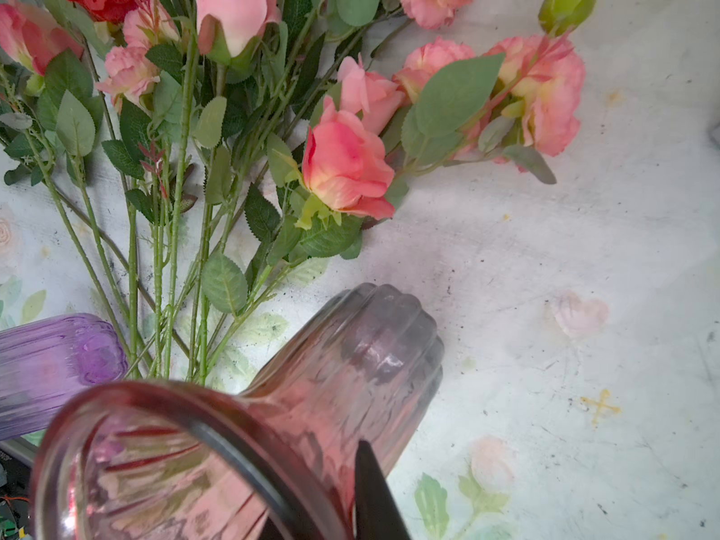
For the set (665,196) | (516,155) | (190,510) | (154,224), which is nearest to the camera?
(190,510)

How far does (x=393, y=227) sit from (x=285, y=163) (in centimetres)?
10.7

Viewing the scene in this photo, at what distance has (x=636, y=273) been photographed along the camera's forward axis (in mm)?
240

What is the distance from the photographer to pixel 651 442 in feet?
0.782

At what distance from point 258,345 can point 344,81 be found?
0.226 m

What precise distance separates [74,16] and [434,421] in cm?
49.2

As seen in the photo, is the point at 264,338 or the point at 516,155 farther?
the point at 264,338

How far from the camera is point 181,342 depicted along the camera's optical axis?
30.2cm

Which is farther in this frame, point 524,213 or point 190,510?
point 524,213

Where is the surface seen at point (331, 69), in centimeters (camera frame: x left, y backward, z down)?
(2.5, -26.2, -15.9)

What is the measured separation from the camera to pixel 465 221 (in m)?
0.258

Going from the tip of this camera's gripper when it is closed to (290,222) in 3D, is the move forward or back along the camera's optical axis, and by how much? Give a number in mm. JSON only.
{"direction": "forward", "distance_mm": 115}

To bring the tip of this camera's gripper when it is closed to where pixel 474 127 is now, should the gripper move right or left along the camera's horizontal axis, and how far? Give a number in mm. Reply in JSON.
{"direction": "right", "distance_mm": 80}

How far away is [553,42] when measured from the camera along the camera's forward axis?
0.647 feet

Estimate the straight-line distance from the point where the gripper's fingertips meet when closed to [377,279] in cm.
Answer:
18.5

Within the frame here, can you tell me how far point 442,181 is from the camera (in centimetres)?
26.1

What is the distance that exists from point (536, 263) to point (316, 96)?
223 mm

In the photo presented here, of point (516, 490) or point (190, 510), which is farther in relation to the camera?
point (516, 490)

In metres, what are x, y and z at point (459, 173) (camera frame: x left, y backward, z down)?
(-0.079, -0.259, -0.073)

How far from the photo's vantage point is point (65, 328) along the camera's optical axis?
28.0 centimetres

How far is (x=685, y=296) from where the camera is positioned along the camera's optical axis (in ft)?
0.773

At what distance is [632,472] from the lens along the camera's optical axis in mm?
240

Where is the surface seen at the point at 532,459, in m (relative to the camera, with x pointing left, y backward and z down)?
(-0.137, -0.251, 0.142)

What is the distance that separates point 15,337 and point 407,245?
382mm

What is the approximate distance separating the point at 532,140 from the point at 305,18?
0.180 m

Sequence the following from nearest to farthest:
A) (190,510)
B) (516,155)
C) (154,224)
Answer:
(190,510), (516,155), (154,224)

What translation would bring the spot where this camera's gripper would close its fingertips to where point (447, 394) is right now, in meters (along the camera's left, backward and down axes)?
(-0.082, -0.169, 0.045)
